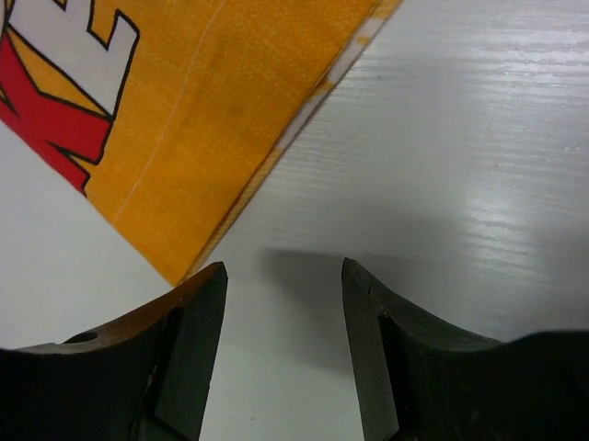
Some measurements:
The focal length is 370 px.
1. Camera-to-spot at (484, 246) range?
13.2 cm
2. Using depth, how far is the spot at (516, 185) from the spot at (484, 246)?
2.4 cm
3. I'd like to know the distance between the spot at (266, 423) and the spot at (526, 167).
17.9 cm
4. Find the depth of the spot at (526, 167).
12.0 cm
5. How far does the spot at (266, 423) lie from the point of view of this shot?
20.0 cm
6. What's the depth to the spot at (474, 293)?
13.9 cm
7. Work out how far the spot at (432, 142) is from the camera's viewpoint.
12.7 cm
